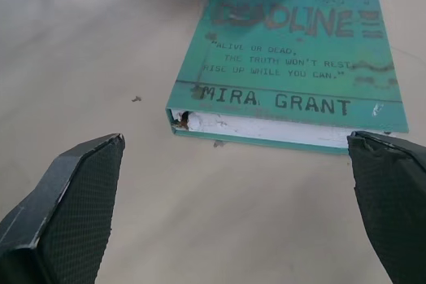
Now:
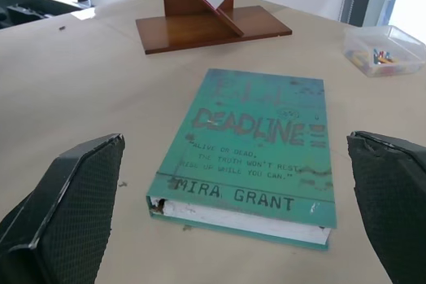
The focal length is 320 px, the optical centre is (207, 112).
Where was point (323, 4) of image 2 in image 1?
out of view
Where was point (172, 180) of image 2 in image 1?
[196, 88]
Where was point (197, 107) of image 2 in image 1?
[215, 1]
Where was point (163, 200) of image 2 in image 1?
[187, 113]
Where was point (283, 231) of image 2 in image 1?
[336, 140]
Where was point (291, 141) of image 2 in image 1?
[338, 32]
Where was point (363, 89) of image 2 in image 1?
out of view
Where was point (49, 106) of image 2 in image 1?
[36, 16]
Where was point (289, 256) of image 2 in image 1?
[343, 168]
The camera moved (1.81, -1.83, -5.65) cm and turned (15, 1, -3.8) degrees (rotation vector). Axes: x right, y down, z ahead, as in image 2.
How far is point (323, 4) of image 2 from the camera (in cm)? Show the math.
Same point in image 1: out of view, so can't triangulate
Depth by eye ≈ 83.6 cm
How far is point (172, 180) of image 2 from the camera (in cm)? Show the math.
Same point in image 1: (196, 88)
Lens distortion: small
With the camera's turn undone = (196, 88) rotated by (-15, -1, 3.8) degrees = (189, 172)
Shift in x = 189 - 172 = 17 px
Pixels from centre = 189 - 207 = -18 px
Depth = (focal length * move right - pixels from centre * move ahead) / shift = (320 * 1.81 - (-18) * (-5.65)) / 17 = (579.2 - 101.7) / 17 = 477.5 / 17 = 28.1 cm
